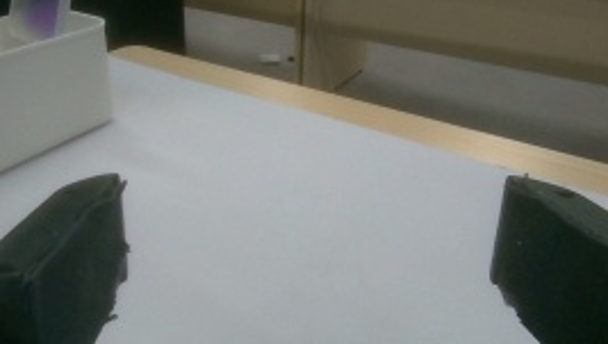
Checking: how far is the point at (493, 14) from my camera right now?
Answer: 1.640 m
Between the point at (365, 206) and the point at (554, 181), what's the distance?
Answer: 0.189 m
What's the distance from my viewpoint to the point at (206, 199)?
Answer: 0.371 m
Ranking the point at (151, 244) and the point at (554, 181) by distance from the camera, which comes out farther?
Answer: The point at (554, 181)
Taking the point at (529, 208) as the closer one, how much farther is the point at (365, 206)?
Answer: 0.284 m
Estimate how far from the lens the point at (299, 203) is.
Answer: 0.372 m
